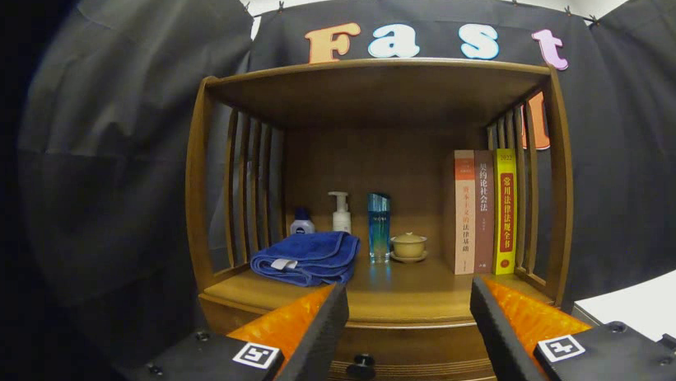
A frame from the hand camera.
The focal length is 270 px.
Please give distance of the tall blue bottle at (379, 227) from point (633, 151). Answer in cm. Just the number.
125.6
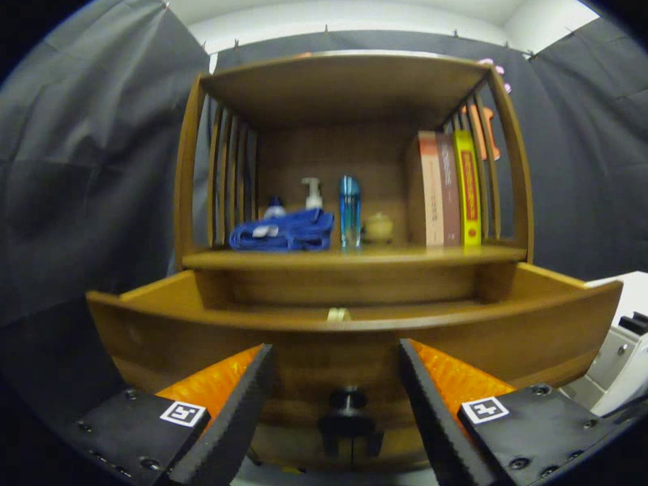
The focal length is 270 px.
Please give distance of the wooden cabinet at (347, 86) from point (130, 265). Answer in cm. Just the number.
90.4
